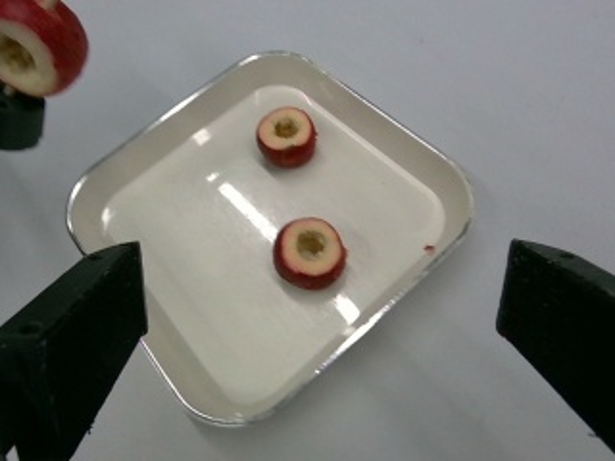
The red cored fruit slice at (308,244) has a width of 0.029 meters.
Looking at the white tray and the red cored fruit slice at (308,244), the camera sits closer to the red cored fruit slice.
